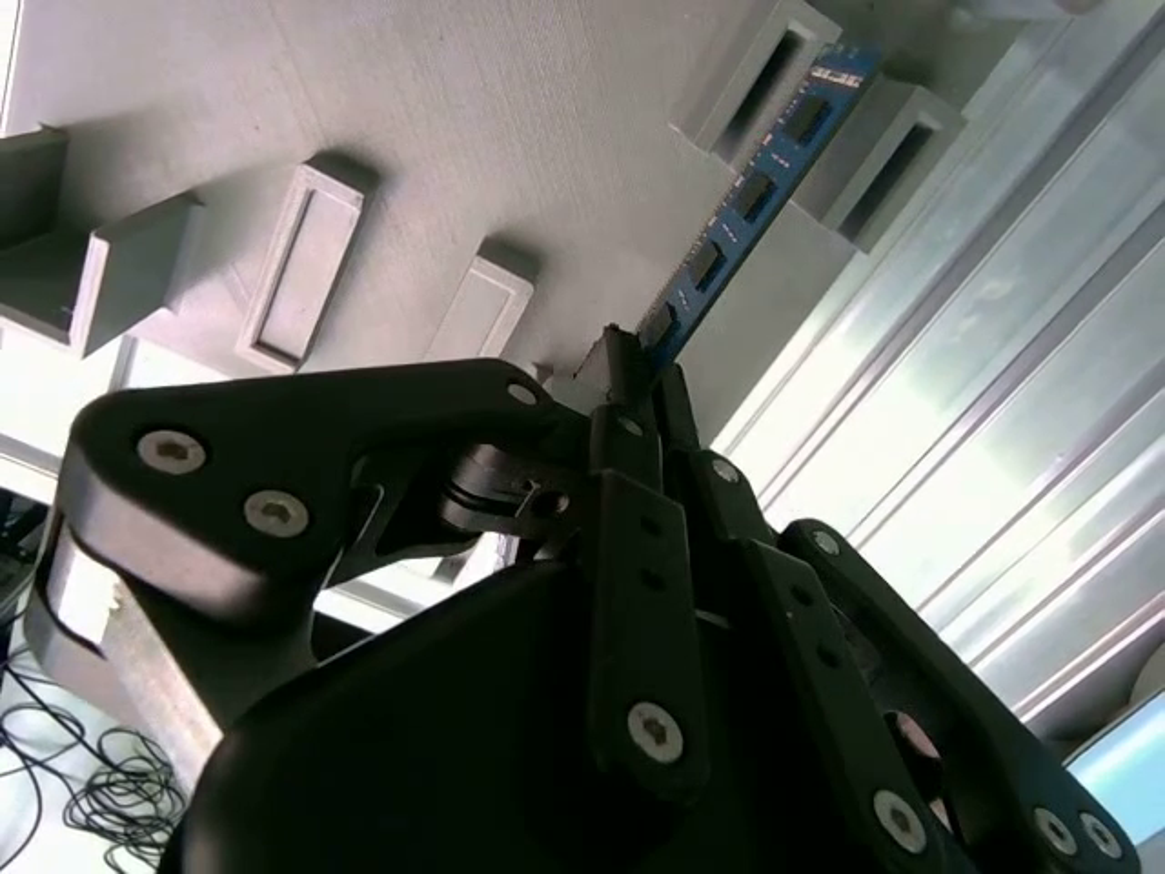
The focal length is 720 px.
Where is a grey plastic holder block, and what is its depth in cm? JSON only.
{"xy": [314, 237], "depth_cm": 18.3}
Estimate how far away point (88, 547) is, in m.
0.073
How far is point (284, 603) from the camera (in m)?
0.072
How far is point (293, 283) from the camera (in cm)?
19.0
